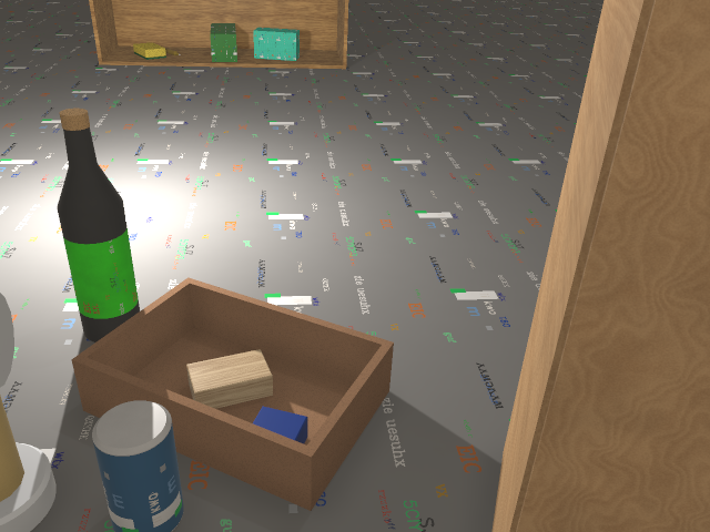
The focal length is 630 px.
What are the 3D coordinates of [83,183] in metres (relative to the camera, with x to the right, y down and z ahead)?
(-0.319, -0.097, 0.740)

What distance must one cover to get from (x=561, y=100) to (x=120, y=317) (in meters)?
1.648

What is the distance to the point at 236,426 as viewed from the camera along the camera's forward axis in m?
0.614

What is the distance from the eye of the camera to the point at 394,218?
120.6cm

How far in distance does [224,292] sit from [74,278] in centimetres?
18.7

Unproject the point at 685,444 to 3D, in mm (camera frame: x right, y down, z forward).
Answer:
(166, 90, 316)

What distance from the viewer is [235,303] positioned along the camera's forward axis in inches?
32.06

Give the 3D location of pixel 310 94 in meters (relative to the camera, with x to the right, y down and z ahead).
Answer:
(-0.139, -0.530, 1.948)

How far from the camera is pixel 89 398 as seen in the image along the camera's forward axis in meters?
0.710

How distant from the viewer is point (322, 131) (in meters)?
1.645

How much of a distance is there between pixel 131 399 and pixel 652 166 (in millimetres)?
580

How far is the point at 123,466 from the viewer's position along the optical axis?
527mm

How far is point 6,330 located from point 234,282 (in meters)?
0.459

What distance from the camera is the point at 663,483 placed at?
1.087ft

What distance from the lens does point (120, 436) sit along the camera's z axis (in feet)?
1.752

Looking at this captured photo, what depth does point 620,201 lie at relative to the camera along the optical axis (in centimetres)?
26.9

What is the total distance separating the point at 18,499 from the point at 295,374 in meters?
0.329
